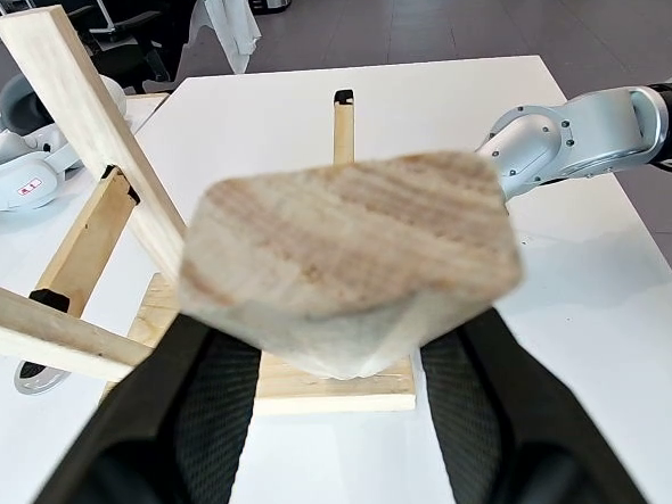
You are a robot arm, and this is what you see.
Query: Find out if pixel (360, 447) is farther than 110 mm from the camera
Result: yes
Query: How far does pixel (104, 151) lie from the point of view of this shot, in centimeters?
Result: I'd say 19.5 cm.
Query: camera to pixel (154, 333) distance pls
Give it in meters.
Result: 0.283 m or so.
